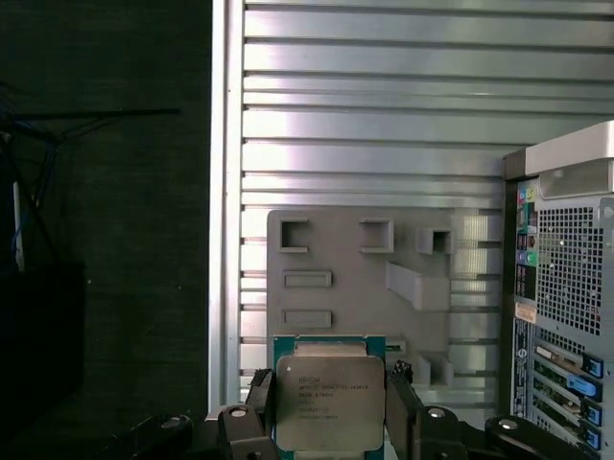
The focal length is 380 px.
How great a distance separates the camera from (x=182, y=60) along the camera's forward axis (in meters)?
1.26

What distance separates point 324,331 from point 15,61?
146.6cm

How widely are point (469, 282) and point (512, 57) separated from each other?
10.89 inches

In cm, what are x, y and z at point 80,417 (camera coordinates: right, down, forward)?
(-78.2, 63.2, 130.2)

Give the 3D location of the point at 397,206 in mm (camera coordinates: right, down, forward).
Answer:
(110, -35, 457)

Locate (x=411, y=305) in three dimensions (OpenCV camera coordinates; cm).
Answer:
(12.6, 8.4, 45.3)

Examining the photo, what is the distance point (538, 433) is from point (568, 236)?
0.32 m

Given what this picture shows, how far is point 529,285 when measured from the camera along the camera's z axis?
416 millimetres

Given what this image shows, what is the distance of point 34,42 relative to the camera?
4.150 feet

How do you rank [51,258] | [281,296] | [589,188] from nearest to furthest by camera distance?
[589,188] < [281,296] < [51,258]

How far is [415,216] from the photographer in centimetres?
45.1

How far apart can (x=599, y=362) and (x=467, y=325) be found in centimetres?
15.5

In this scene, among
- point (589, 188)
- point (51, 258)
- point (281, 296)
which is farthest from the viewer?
point (51, 258)

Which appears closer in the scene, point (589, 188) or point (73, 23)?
point (589, 188)

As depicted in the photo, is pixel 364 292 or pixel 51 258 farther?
pixel 51 258

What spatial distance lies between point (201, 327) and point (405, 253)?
3.296ft

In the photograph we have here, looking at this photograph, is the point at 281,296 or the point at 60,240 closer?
the point at 281,296

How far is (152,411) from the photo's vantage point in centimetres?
129.6

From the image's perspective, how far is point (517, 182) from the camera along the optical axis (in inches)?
17.28

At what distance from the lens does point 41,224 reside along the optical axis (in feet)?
3.91

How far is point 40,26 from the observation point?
1.26m

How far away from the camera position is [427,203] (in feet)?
1.50

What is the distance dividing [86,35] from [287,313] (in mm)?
1333
